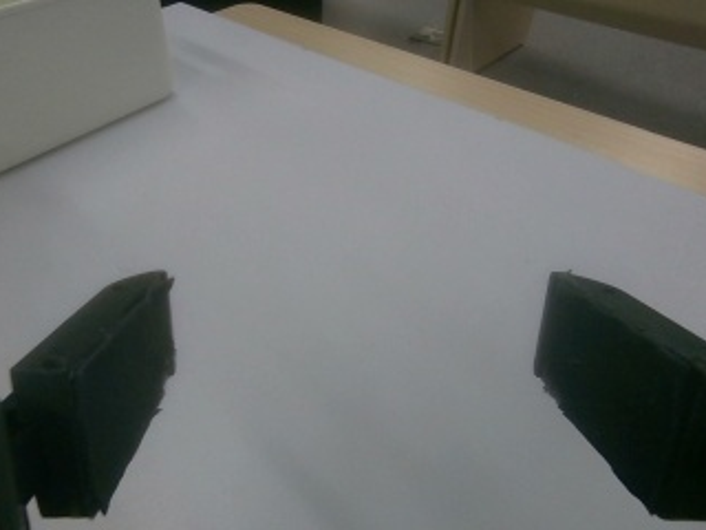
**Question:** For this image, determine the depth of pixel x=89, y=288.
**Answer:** 0.24 meters

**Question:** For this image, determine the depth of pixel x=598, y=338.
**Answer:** 0.08 meters

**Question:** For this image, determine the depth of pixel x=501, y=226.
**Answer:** 0.29 meters

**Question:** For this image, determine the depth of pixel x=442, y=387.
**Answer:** 0.21 meters

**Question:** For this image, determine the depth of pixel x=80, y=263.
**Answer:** 0.25 meters

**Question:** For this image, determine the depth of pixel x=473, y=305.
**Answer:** 0.25 meters

